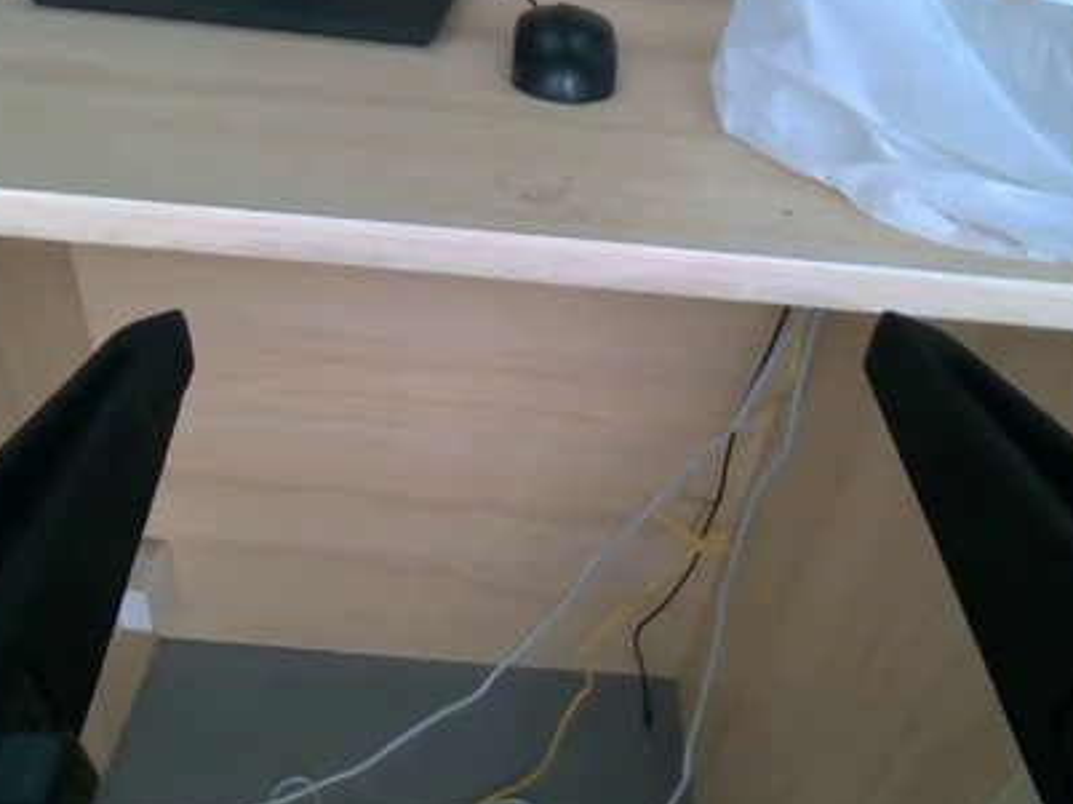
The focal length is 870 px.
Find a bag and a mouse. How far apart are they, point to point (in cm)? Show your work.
Bag: pixel (1002, 60), depth ~ 28.6 cm
Mouse: pixel (564, 36), depth ~ 39.7 cm
Gap across the image ~ 14.2 cm
Depth gap = 39.7 - 28.6 = 11.1 cm
Distance = sqrt(gap across the image**2 + depth gap**2) = sqrt(14.2**2 + 11.1**2) = 18.0 cm
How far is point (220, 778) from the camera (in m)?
1.030
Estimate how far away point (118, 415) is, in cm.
10.1
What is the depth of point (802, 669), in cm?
78.5
